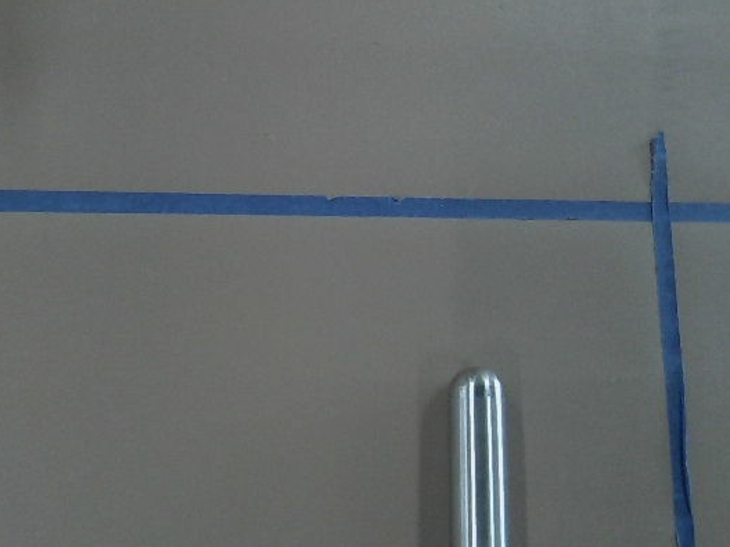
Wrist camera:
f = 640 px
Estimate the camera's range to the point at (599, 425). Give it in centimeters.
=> Looks like 30.5 cm.
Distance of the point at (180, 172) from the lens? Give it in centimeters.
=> Roughly 29.1 cm from the viewpoint.
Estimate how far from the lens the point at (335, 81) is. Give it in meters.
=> I'd say 0.310 m.
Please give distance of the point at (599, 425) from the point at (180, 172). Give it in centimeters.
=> I'd say 22.6 cm.
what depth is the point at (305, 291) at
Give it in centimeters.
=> Roughly 29.2 cm from the viewpoint.
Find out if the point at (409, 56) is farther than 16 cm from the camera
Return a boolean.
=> True
